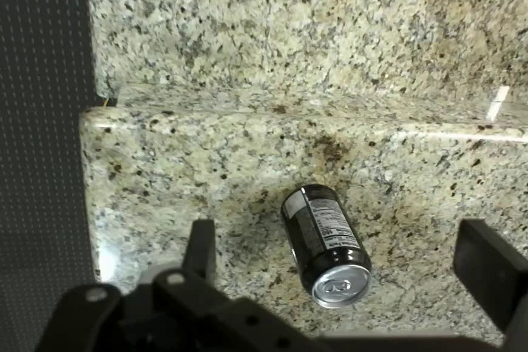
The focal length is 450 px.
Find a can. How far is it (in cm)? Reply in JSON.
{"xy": [332, 258], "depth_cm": 38.3}
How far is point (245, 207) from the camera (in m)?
0.476
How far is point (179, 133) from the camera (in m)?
0.411
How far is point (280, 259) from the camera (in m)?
0.532
